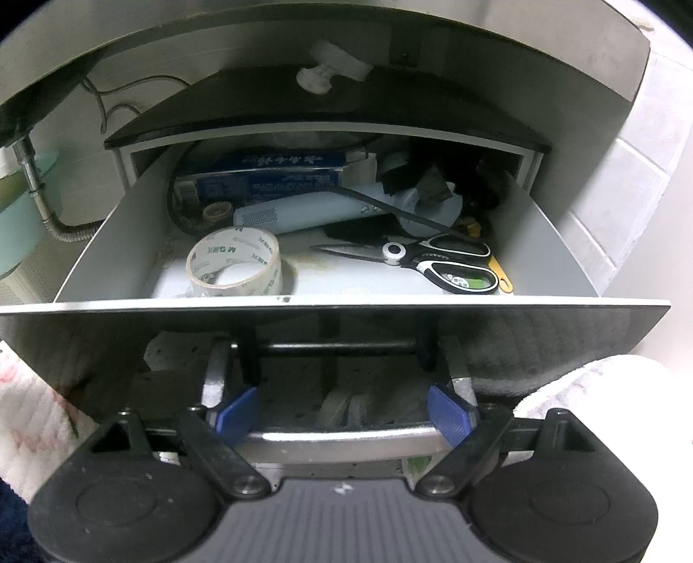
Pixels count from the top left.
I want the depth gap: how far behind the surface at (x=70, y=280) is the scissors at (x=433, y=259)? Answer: about 16.8 centimetres
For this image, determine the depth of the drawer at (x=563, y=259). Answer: about 24.9 centimetres
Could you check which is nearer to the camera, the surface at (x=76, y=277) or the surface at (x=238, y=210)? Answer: the surface at (x=76, y=277)
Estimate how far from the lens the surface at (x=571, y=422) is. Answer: about 7.6 centimetres
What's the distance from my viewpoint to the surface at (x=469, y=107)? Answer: about 34.7 centimetres
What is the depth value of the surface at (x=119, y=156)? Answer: about 25.5 centimetres
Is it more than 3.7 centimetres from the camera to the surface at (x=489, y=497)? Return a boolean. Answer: true
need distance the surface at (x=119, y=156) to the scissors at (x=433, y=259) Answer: about 37.2 centimetres
